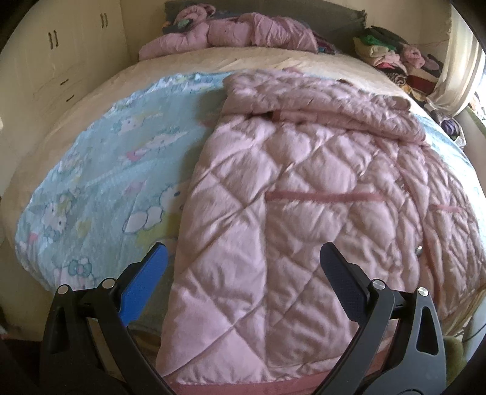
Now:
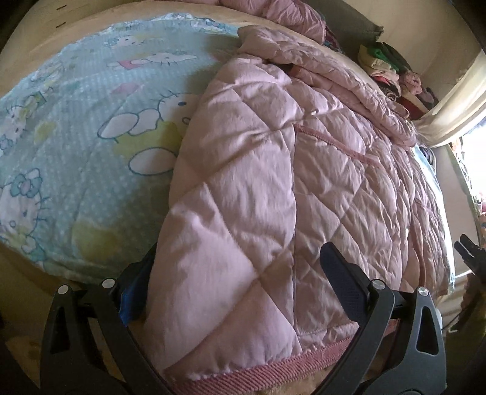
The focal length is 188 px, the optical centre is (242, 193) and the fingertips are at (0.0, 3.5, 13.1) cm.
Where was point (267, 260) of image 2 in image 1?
[239, 315]
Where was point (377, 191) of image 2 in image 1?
[363, 229]
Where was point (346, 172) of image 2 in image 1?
[317, 226]
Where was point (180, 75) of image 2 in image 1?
[174, 162]
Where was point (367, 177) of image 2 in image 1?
[350, 218]
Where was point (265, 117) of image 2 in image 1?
[237, 195]
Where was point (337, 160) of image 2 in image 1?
[305, 218]
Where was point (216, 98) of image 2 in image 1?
[197, 187]
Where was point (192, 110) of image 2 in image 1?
[184, 200]
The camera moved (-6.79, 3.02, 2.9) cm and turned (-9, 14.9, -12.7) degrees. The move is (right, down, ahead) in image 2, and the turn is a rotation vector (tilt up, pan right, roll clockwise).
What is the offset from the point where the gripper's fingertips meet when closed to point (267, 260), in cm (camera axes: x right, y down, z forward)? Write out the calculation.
In image 1: (239, 315)
Lens distortion: large, but it mostly cancels out here
With the camera's turn undone = (239, 315) rotated by (9, -14.9, 12.7) degrees = (168, 273)
Disparity in x = 168 − 267 = -99 px
Pixels from centre = 168 − 242 = -74 px
Depth = (focal length × move right − pixels from centre × move ahead) ÷ disparity = (188 × (-6.79) − (-74) × 2.9) ÷ (-99) = (-1276.52 − (-214.6)) ÷ (-99) = -1061.92 ÷ (-99) = 10.7 cm
Right of the camera ≈ 1.5 cm
Down from the camera ≈ 4.0 cm
From the fingertips = (right, down, depth) − fingertips = (1.5, 4.0, 10.7) − (0.0, 3.5, 13.1) = (1.5, 0.5, -2.4) cm
Between the fingers? yes
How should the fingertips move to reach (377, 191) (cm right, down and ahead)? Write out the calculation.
In image 1: (363, 229)
Lens distortion: too large to triangulate
Depth ≈ 15.0 cm
Right of the camera ≈ 13.2 cm
Down from the camera ≈ -0.2 cm
From the fingertips = (right, down, depth) − fingertips = (13.2, -0.2, 15.0) − (0.0, 3.5, 13.1) = (13.2, -3.7, 1.9) cm
Between the fingers? no
